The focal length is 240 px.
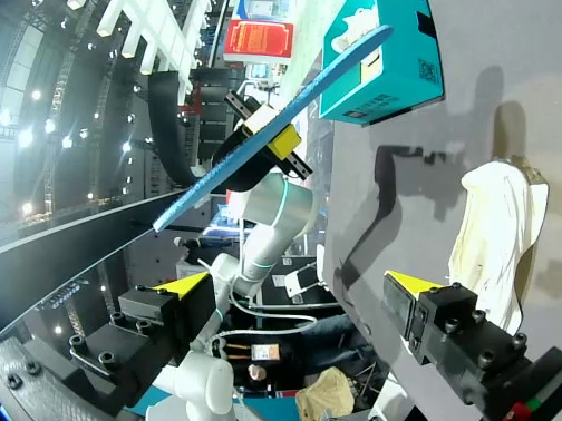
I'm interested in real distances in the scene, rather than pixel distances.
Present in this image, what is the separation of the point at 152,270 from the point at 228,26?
840.2cm

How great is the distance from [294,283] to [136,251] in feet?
21.340

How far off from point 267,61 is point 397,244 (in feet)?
24.943

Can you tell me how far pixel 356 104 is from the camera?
0.469 m

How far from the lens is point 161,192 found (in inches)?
288.85

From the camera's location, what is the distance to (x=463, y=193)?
294mm

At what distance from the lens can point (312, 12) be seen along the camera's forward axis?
12.885ft

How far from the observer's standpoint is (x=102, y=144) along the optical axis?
15.512ft

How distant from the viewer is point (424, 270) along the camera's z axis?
0.386 m

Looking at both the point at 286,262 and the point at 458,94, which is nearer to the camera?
the point at 458,94

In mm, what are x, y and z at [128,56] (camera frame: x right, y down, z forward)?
(-4229, -3985, 4347)

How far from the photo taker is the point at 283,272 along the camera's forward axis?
258.7cm

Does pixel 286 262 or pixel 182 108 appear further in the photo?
pixel 182 108

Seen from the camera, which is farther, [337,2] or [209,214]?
[209,214]

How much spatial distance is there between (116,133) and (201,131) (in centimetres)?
275.5

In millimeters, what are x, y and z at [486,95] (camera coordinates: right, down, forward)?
(304, -166, 218)

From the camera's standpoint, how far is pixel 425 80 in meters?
0.303

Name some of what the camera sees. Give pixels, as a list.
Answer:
- slanting insole [271, 125]
- shoe [501, 229]
